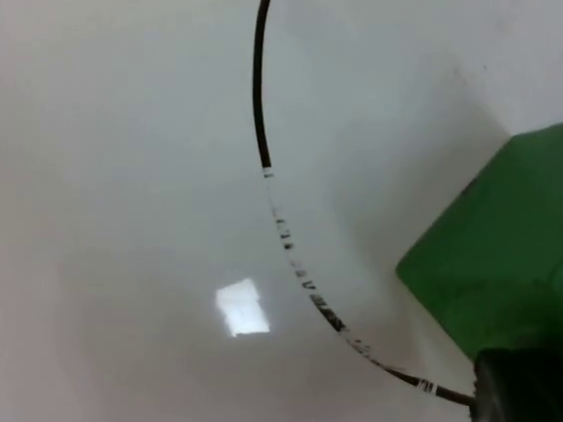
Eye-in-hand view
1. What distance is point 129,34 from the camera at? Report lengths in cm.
13.9 cm
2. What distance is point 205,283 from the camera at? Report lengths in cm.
13.8 cm
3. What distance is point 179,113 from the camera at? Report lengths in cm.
14.0 cm
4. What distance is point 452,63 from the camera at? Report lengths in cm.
16.5 cm
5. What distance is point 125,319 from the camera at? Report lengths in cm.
13.2 cm
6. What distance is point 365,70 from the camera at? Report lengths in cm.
15.6 cm
